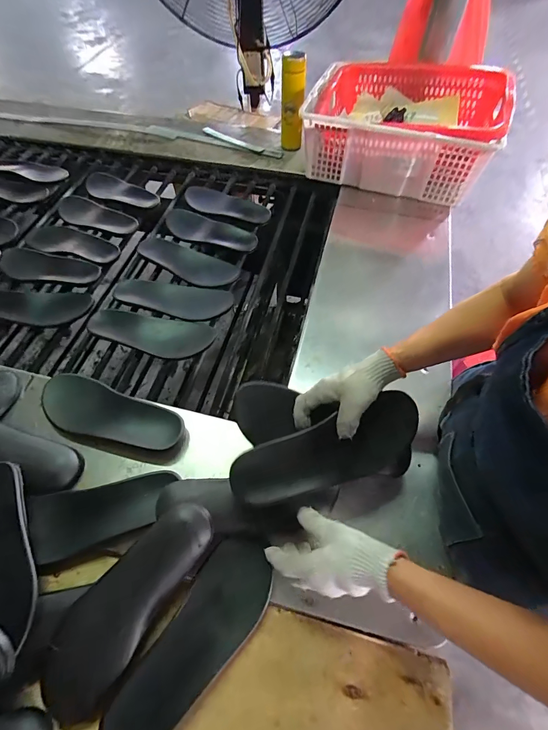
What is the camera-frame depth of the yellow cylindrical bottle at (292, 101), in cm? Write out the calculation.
Edges: (294, 51), (291, 151)
Actual size parallel to the image plane ≈ 28.0 cm
Apparent size = sqrt((294 - 291)^2 + (151 - 51)^2) = 100 px
Focal length ≈ 340 px
Distance = focal length * actual size / apparent size = 340 * 28.0 / 100 = 95.2 cm
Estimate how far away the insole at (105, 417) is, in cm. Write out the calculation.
Edges: (41, 395), (183, 439)
Actual size parallel to the image plane ≈ 25.9 cm
Apparent size = sqrt((183 - 41)^2 + (439 - 395)^2) = 149 px
Distance = focal length * actual size / apparent size = 340 * 25.9 / 149 = 59.1 cm
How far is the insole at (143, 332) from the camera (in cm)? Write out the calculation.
Edges: (86, 325), (211, 344)
Actual size parallel to the image plane ≈ 26.4 cm
Apparent size = sqrt((211 - 86)^2 + (344 - 325)^2) = 126 px
Distance = focal length * actual size / apparent size = 340 * 26.4 / 126 = 71.2 cm
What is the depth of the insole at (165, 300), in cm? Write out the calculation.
Edges: (112, 293), (231, 308)
Actual size parallel to the image plane ≈ 26.8 cm
Apparent size = sqrt((231 - 112)^2 + (308 - 293)^2) = 120 px
Distance = focal length * actual size / apparent size = 340 * 26.8 / 120 = 75.9 cm
